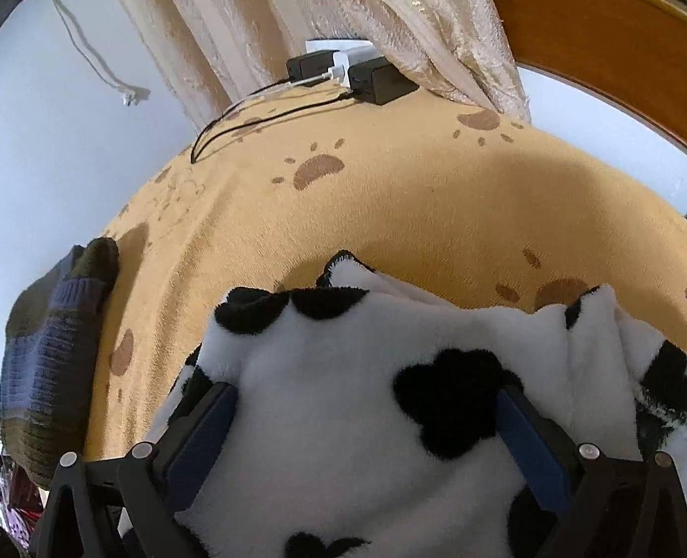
Work out how far the point at [429, 445] is from the camera's viewpoint. I need it in cm.
=> 9.0
depth from camera for the point at [430, 331]
I need it in cm.
=> 10.4
Guess how far the point at [426, 509] is from the lens. I need it in cm.
=> 8.0
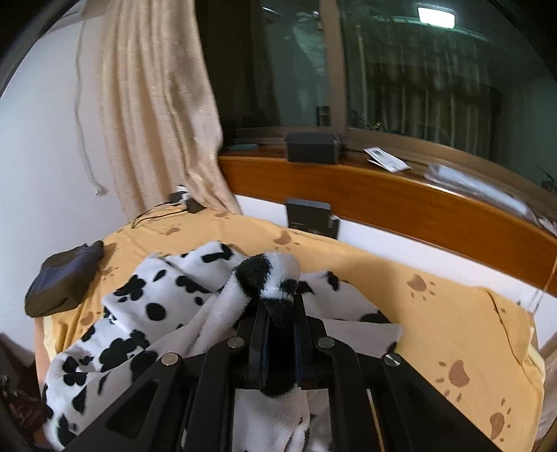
Work out how far the point at [352, 209] is from the camera's viewpoint. I need it in cm.
=> 40.8
depth from camera for the point at [254, 245]
I need it in cm.
=> 45.9
Guess how far the point at [119, 229] is from the lens. I need it in cm.
=> 59.7
